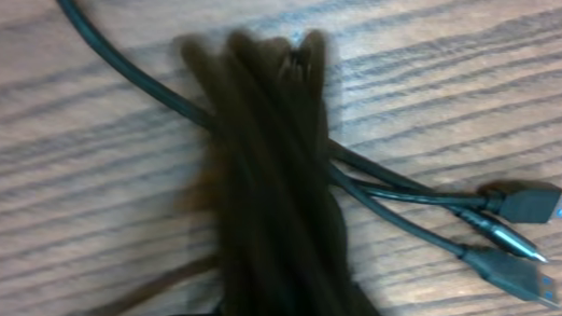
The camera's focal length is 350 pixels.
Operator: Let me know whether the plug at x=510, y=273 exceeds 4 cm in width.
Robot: no
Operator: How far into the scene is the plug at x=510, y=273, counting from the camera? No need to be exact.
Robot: 15 cm
